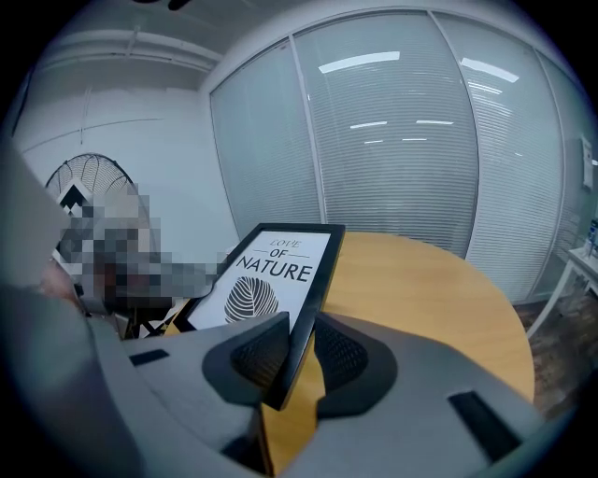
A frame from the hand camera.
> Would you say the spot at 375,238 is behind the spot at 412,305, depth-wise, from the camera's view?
yep
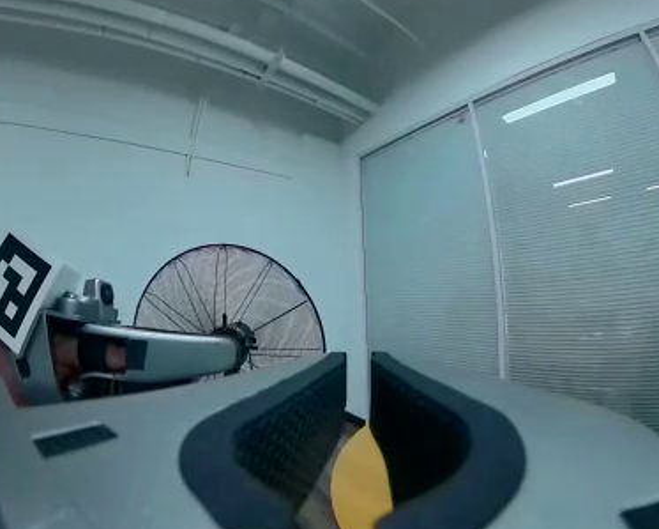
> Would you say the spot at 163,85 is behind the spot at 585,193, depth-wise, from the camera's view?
yep
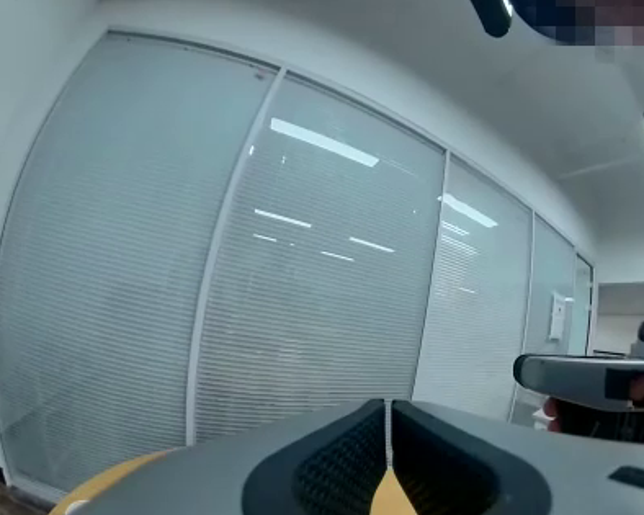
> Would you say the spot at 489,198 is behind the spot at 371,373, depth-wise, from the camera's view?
yep
